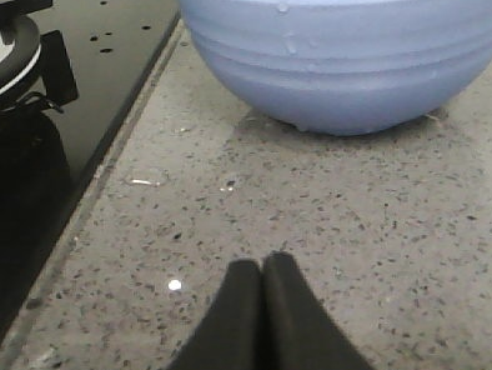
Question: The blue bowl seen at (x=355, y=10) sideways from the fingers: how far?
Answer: Right by 2.9 centimetres

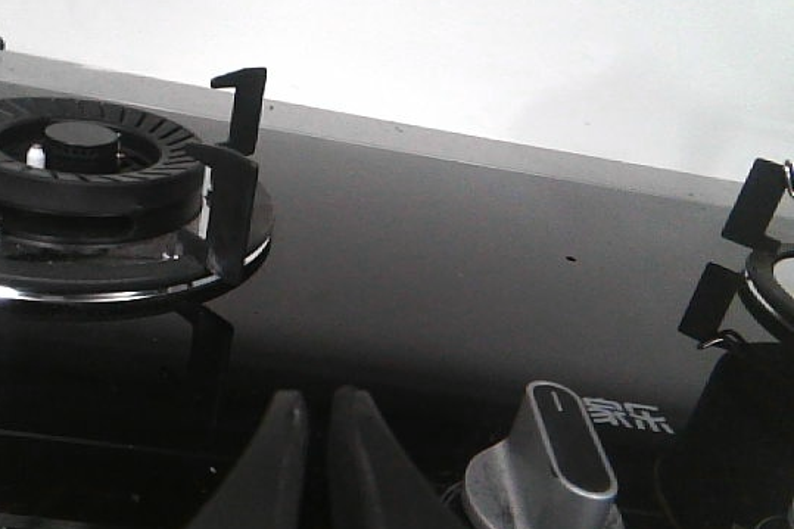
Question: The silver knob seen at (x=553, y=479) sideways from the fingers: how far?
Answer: Right by 5.6 centimetres

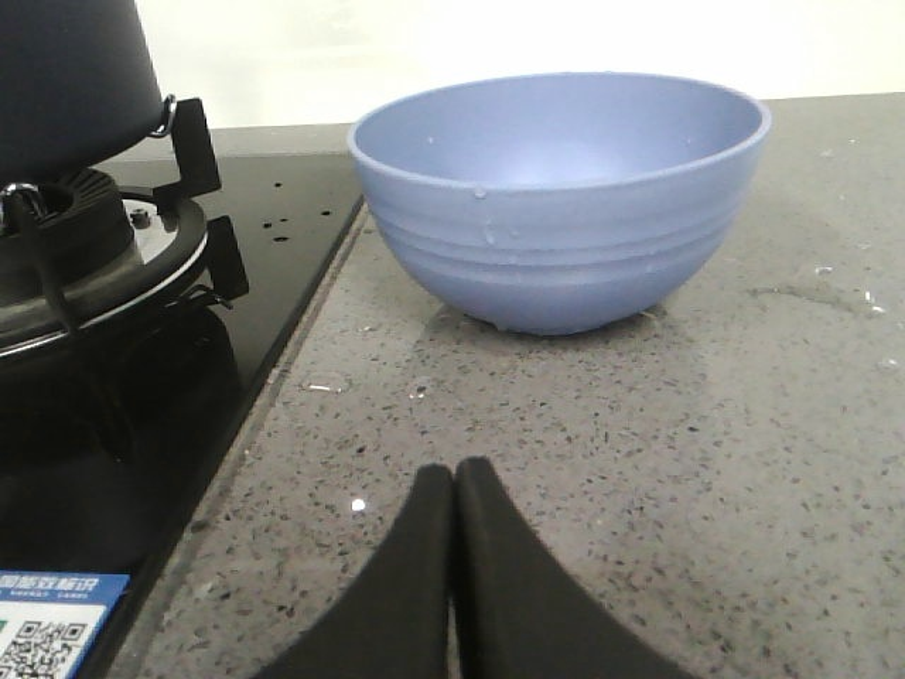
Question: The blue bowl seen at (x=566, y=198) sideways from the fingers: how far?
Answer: Right by 3.0 centimetres

